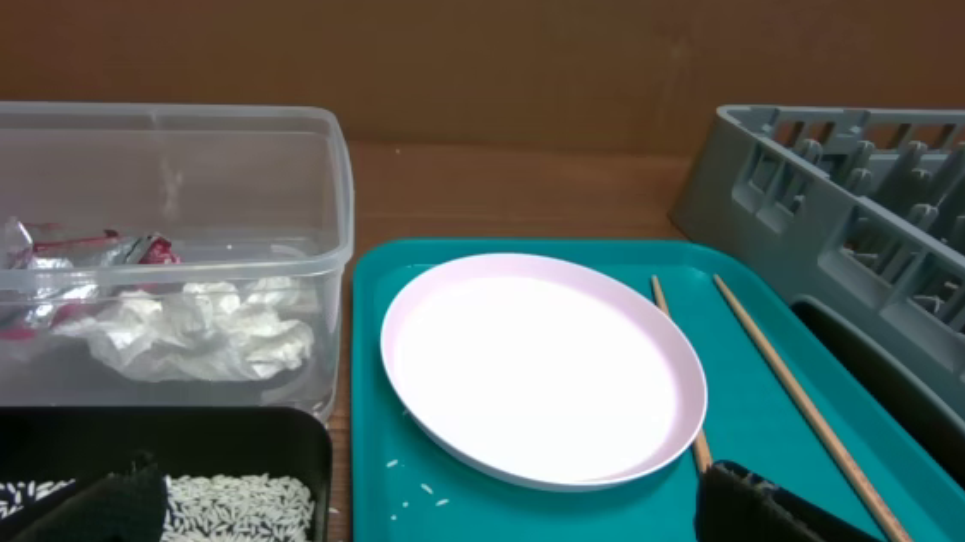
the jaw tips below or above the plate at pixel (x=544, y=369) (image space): Below.
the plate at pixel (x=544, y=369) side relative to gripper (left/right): Right.
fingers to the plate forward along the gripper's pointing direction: 8.1 in.
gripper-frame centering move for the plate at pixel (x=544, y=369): Right: 2.6 in and down: 4.7 in.
